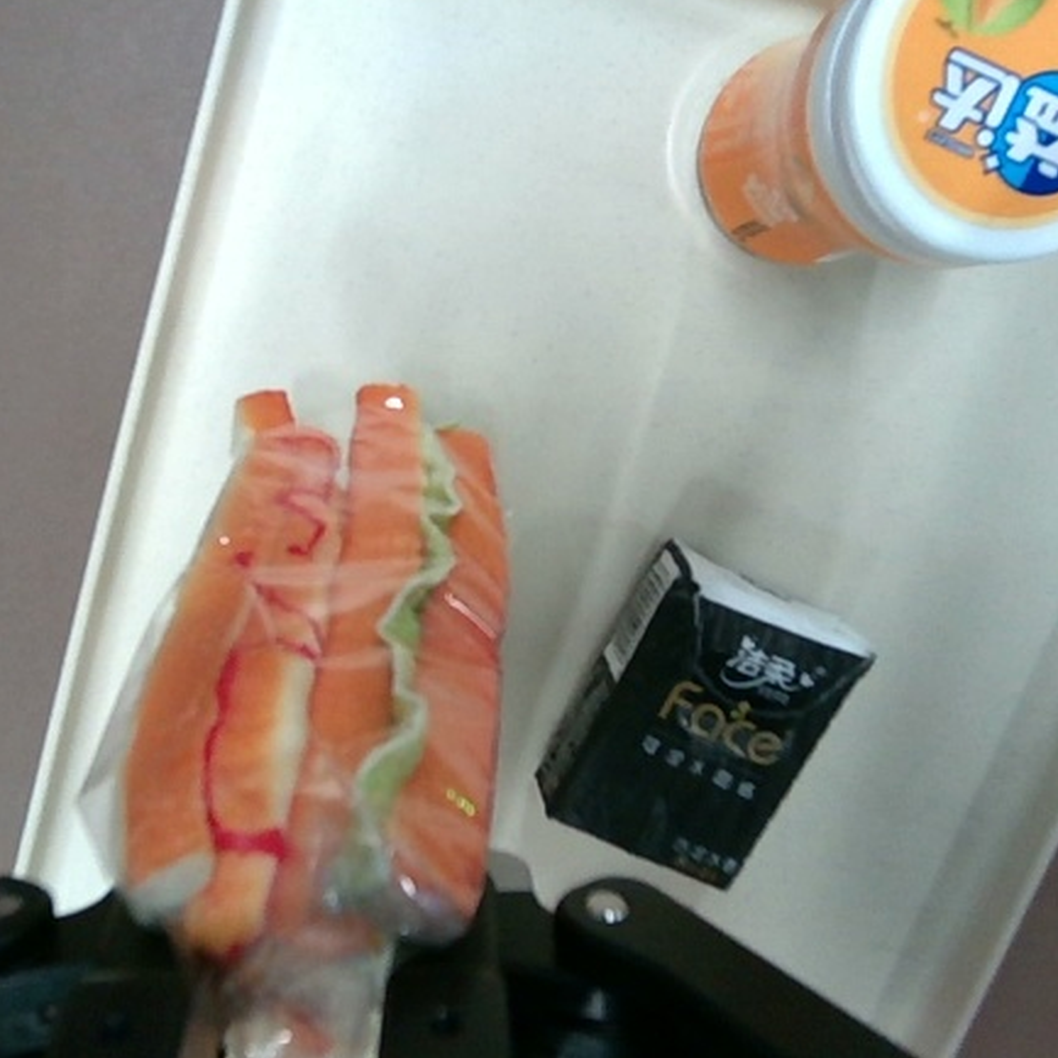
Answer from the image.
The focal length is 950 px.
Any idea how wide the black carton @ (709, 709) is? Just about 5.4 cm.
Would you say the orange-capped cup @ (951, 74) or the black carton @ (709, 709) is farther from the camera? It's the black carton.
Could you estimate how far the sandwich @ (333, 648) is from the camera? Estimated at 11.9 cm.
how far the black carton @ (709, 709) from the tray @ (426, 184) I get 14.2 cm.
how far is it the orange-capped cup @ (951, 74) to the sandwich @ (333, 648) Around 12.6 cm.
